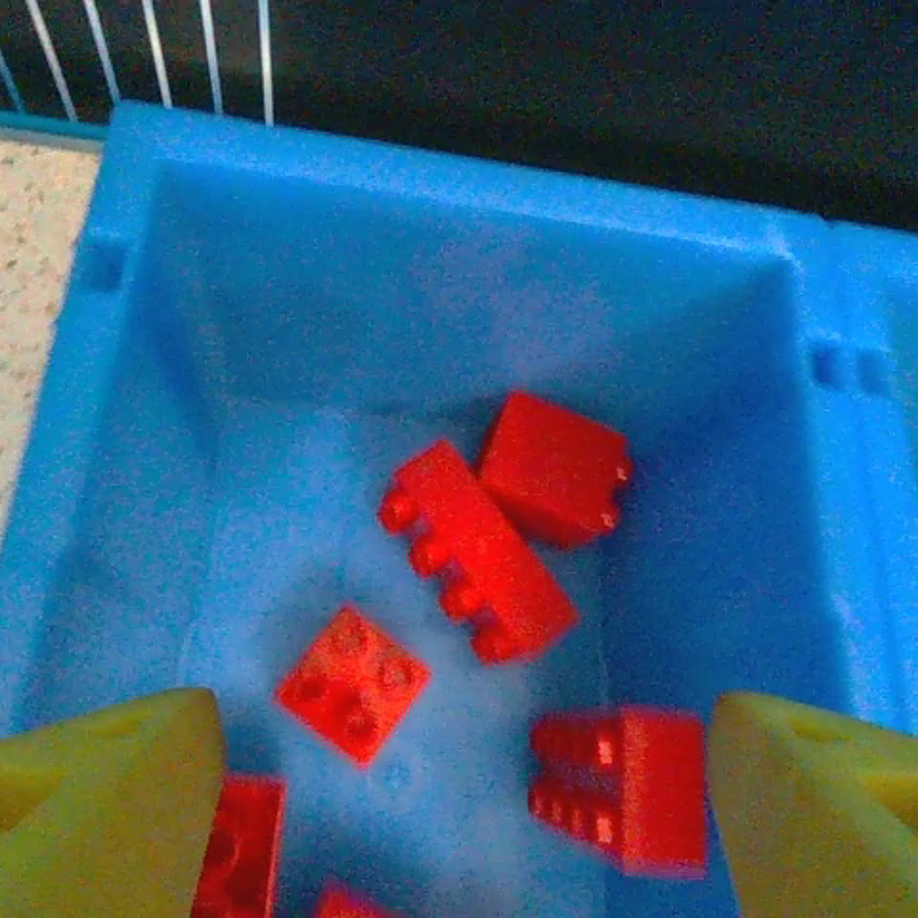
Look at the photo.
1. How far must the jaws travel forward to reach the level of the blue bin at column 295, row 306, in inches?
roughly 4.7 in
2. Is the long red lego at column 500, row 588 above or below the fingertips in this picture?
above
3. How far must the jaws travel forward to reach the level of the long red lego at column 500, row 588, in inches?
roughly 4.0 in
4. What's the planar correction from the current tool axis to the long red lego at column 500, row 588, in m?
0.010 m to the right; 0.054 m down
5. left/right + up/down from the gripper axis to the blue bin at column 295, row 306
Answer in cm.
4.4 cm to the left; 2.0 cm up
